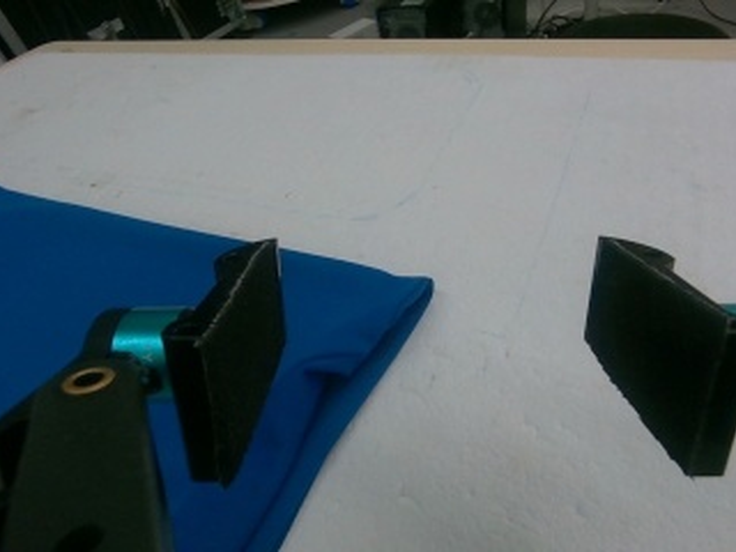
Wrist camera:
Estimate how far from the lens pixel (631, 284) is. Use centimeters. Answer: 8.9 centimetres
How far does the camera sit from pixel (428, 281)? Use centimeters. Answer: 21.4 centimetres
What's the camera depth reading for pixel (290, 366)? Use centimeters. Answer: 19.4 centimetres
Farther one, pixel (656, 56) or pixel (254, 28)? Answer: pixel (254, 28)
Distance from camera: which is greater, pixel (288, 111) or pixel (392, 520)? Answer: pixel (288, 111)
